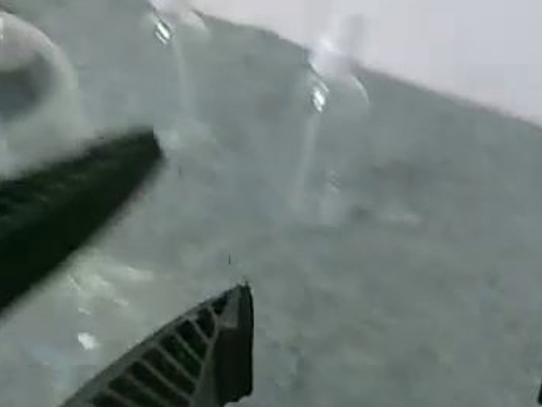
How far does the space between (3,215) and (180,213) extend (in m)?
0.24

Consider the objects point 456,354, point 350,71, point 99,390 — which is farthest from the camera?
point 350,71

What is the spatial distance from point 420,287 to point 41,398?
7.25 inches

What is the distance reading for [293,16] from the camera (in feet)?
1.74

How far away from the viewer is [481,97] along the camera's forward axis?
48.3 centimetres

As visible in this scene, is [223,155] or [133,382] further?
[223,155]

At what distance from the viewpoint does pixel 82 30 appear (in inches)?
20.50

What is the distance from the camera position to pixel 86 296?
14.12 inches

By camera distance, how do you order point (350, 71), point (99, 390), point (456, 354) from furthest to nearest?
point (350, 71), point (456, 354), point (99, 390)

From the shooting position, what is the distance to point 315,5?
0.51m

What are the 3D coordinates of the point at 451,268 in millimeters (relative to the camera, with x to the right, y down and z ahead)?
(93, 33, 363)

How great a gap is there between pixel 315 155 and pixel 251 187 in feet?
0.15

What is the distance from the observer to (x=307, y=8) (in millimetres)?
517

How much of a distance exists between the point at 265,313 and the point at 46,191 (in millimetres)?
205

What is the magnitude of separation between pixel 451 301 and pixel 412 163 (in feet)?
0.33

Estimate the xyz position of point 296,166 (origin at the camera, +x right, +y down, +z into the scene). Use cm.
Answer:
(1.5, -2.2, 41.6)

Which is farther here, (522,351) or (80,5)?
(80,5)

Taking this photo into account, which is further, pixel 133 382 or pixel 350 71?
pixel 350 71

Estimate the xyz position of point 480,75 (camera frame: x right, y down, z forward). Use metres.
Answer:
(0.143, -0.087, 0.474)

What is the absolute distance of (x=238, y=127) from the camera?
442mm

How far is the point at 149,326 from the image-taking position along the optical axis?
1.135 ft

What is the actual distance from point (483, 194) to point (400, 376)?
12.9 cm

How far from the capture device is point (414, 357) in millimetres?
328
